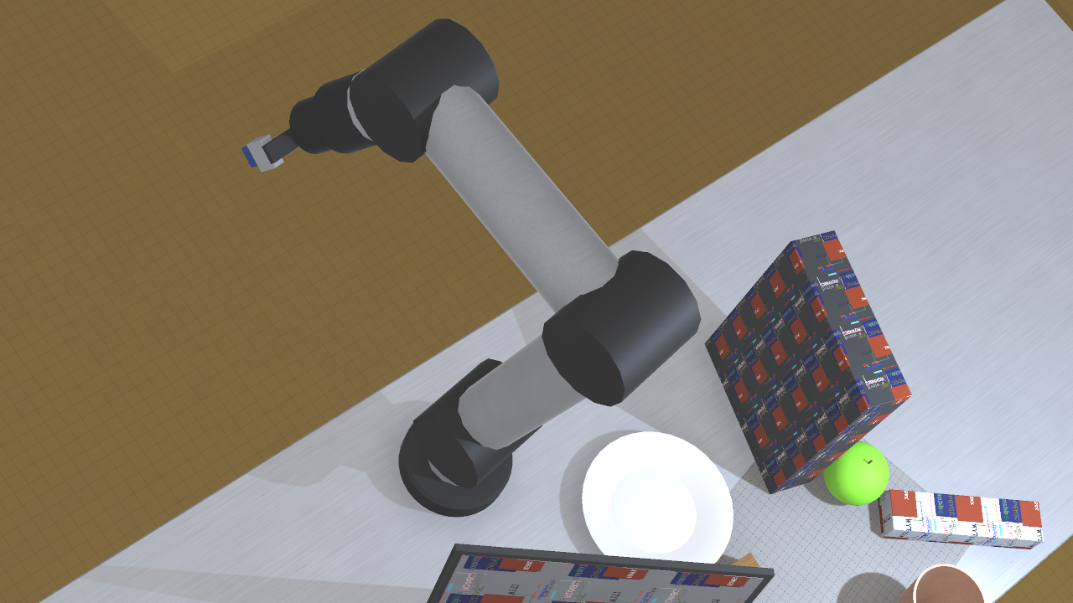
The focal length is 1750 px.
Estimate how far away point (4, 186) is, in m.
2.787
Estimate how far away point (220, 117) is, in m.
2.939
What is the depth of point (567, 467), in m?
2.043
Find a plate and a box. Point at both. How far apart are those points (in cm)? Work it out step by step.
Plate: pixel (657, 500), depth ≈ 204.9 cm
Box: pixel (806, 363), depth ≈ 194.4 cm
Gap across the image ≈ 22.8 cm
Depth gap = 204.9 - 194.4 = 10.5 cm
Total distance = √(gap across the image² + depth gap²) = √(22.8² + 10.5²) = 25.1 cm
